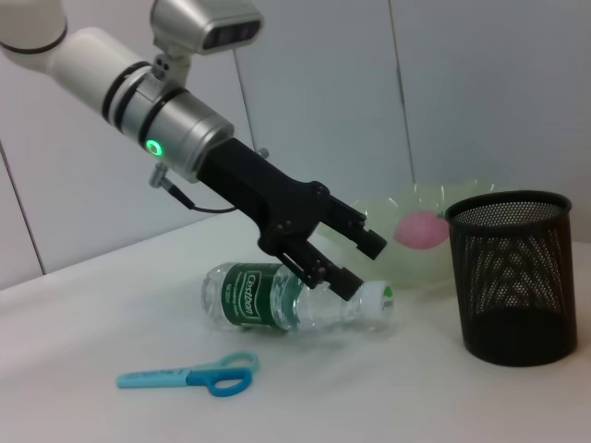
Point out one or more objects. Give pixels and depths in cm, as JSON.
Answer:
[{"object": "bottle", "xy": [277, 298], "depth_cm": 48.3}]

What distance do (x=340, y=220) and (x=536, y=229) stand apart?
14.7cm

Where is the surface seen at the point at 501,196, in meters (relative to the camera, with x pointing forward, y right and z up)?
(0.433, 0.154, 0.021)

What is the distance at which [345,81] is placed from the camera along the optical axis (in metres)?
0.79

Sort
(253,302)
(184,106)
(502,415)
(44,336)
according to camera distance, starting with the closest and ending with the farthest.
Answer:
1. (502,415)
2. (184,106)
3. (253,302)
4. (44,336)

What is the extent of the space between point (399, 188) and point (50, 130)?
0.53 m

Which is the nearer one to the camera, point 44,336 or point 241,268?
point 241,268

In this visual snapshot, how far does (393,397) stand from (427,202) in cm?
35.3

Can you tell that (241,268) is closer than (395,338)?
No

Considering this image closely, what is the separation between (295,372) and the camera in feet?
1.44

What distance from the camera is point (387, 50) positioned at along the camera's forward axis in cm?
70.6

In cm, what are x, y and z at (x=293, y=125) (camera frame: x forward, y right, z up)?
(92.8, -1.4, 16.1)

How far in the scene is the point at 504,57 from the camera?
0.58 m

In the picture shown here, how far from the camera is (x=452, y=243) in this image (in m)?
0.41

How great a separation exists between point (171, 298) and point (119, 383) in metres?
0.19

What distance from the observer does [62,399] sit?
47.2 cm

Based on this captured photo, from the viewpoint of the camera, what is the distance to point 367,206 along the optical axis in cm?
69.7

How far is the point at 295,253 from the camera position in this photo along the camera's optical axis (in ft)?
1.30
